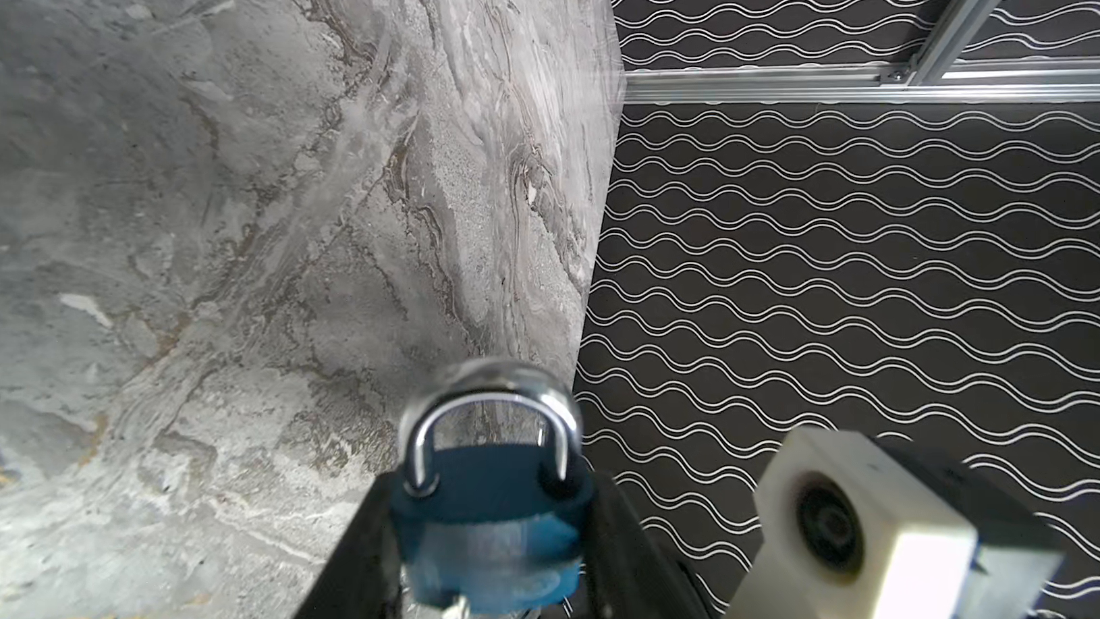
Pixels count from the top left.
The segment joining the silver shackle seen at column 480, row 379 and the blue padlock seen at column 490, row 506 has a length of 0.9 inches.
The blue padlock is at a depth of 3.1 inches.
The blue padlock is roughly 1.4 inches across.
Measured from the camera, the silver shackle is 2.9 inches away.
